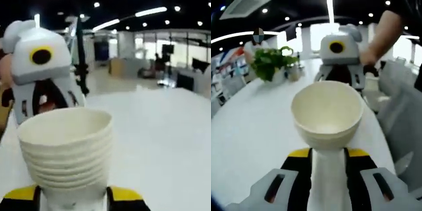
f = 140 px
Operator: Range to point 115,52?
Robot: 5.54 m
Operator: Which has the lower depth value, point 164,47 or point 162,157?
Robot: point 162,157
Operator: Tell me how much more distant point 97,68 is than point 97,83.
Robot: 1.21 m
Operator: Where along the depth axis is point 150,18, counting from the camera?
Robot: 4.86 m
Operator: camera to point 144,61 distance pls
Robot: 5.17 m
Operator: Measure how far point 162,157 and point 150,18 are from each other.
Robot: 6.14 m
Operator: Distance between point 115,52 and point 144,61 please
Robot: 1.22 m
